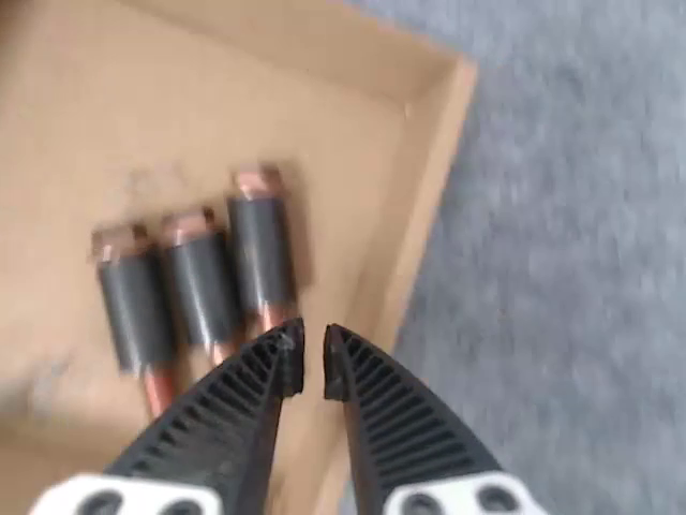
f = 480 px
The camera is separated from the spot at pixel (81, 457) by 17.5 cm.
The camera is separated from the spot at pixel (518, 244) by 22.3 cm.
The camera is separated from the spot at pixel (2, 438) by 17.0 cm.
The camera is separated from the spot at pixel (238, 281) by 18.1 cm.
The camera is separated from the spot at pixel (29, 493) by 15.3 cm.
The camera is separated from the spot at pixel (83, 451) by 17.8 cm.
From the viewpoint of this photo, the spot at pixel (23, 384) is 18.0 cm away.
